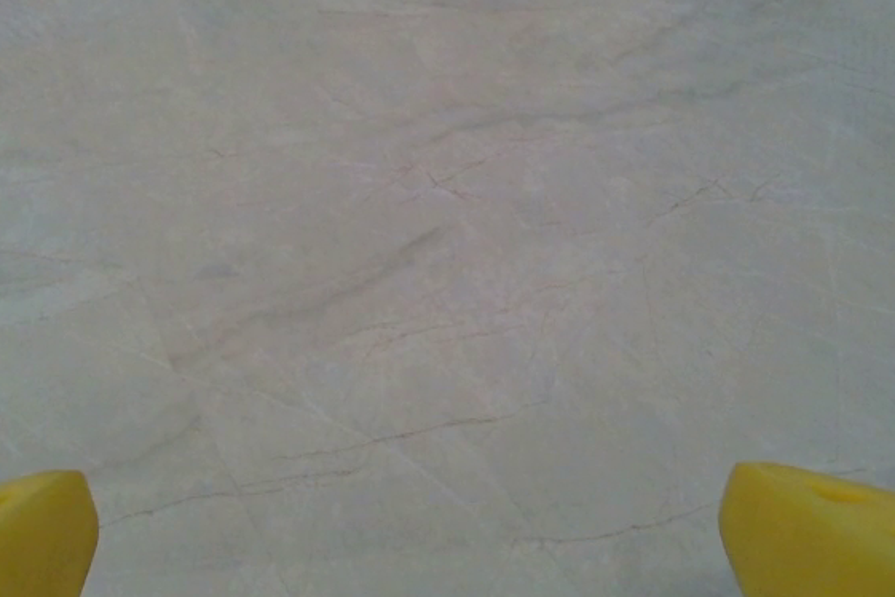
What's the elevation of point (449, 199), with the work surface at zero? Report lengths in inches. 0.0
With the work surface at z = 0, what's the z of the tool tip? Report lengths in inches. 2.6
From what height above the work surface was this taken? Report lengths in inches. 6.3
